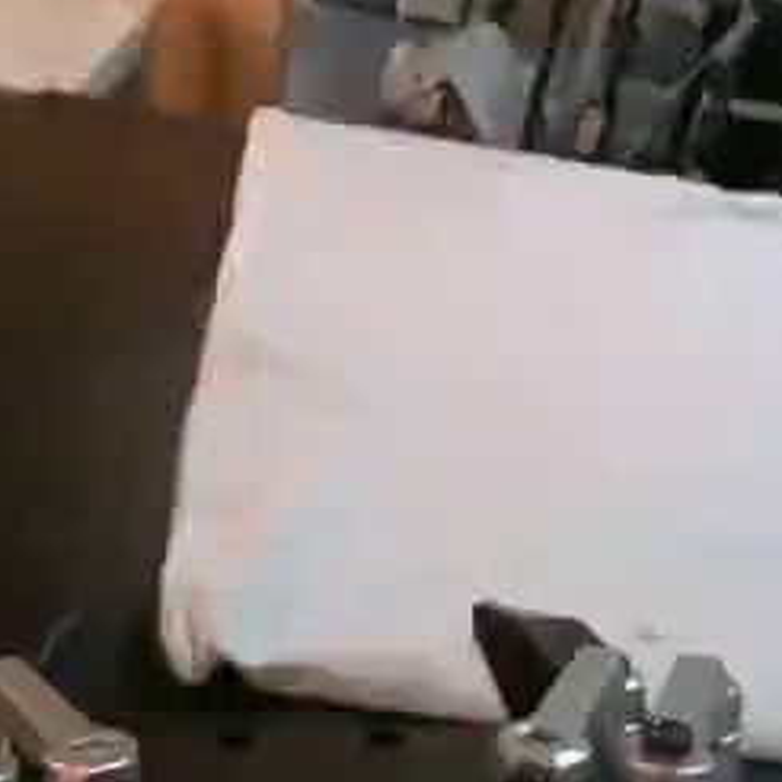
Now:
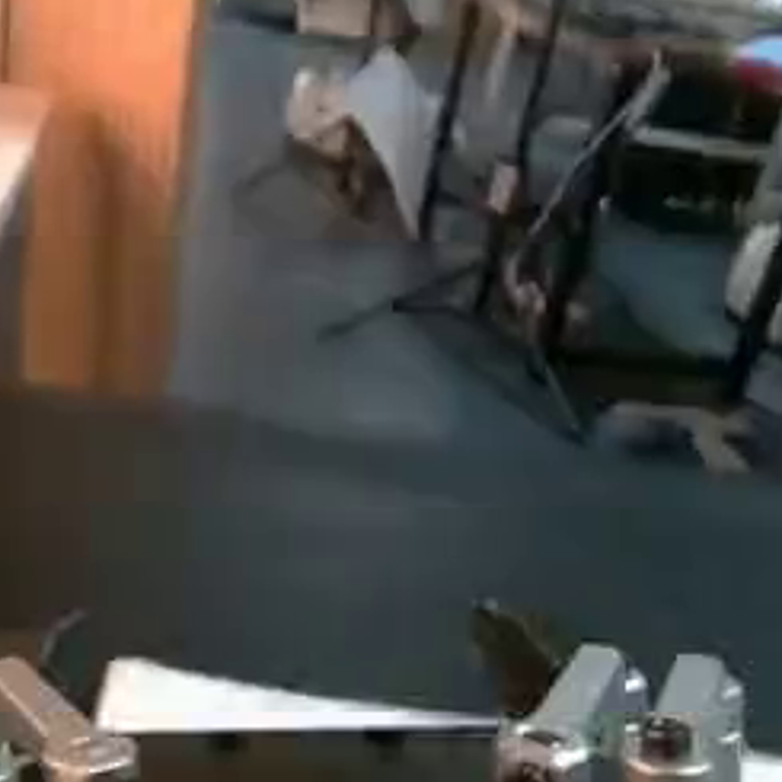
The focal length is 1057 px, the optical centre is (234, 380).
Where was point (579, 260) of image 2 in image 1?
hidden
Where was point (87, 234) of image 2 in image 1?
[196, 101]
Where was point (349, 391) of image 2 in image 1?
hidden
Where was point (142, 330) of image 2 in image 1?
hidden
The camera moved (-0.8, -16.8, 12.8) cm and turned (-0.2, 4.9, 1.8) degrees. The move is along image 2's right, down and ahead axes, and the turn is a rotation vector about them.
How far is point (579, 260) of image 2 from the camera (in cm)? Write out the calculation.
Same point in image 1: hidden, so can't triangulate
Depth ≈ 232.2 cm
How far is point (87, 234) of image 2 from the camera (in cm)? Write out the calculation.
Same point in image 1: (196, 101)
Lens distortion: small
Without the rotation = (196, 101) rotated by (0.2, -4.9, -1.8) degrees = (96, 98)
Parallax in y = 98 - 234 = -136 px
Pixels from centre = 98 - 380 = -282 px
Depth = (focal length × move down - pixels from centre × move ahead) / parallax = (1057 × (-16.8) - (-282) × 12.8) / (-136) = (-17757.6 - (-3609.6)) / (-136) = -14148 / (-136) = 104.0 cm
